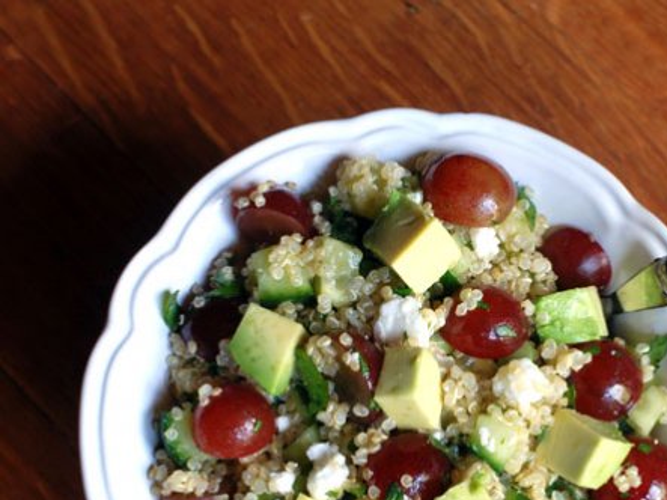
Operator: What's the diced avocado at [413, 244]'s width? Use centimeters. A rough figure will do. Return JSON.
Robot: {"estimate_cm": 2}
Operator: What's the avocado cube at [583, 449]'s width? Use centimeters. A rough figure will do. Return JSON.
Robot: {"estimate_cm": 2}
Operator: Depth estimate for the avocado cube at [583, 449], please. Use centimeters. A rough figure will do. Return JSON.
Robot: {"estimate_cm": 37}
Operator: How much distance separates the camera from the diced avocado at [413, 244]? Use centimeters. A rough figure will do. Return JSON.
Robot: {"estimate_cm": 37}
